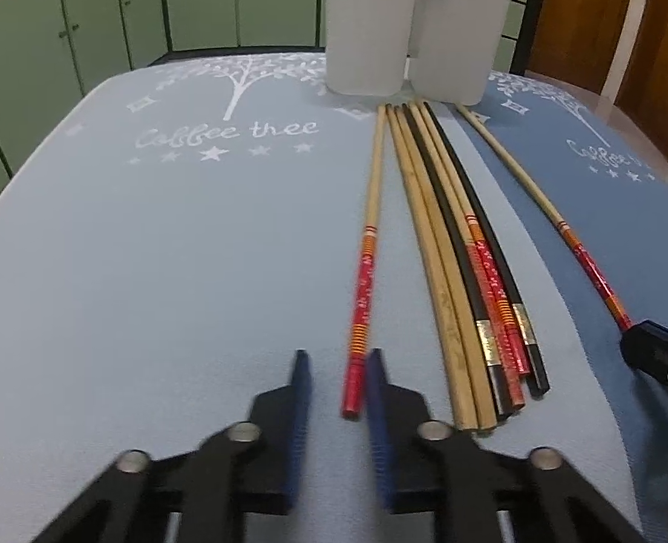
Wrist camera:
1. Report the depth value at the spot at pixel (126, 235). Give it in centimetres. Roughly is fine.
17 centimetres
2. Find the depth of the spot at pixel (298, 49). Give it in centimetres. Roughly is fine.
183 centimetres
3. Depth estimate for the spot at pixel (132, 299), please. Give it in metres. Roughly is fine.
0.14 metres
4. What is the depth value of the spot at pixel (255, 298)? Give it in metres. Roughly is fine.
0.15 metres
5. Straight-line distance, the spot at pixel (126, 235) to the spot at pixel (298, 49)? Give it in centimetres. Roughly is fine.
208 centimetres
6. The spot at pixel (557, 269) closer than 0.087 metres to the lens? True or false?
false
